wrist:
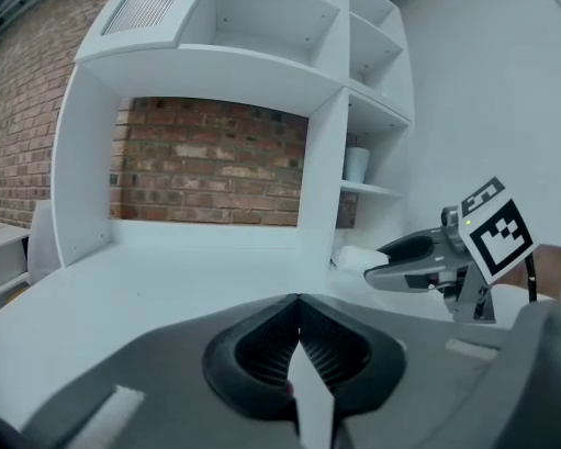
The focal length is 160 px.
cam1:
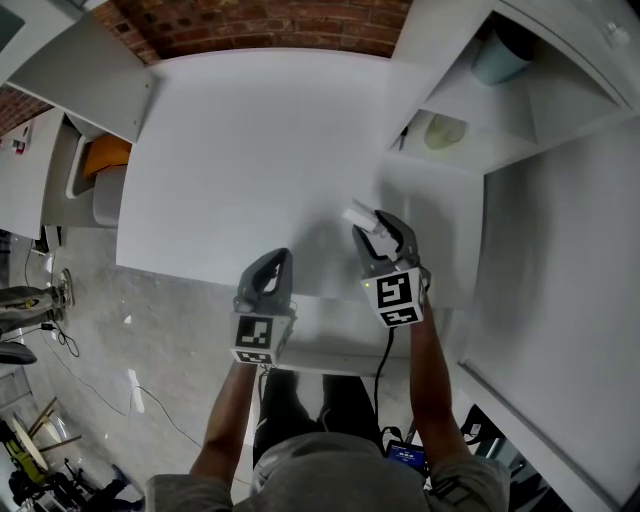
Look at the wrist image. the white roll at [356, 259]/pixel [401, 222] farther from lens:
pixel [401, 222]
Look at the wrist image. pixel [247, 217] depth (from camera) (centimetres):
65.9
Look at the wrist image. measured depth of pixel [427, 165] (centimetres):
60.0
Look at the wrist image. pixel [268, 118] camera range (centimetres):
58.5
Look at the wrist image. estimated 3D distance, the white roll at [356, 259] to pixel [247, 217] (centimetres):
51.8
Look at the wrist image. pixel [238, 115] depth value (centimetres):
55.7
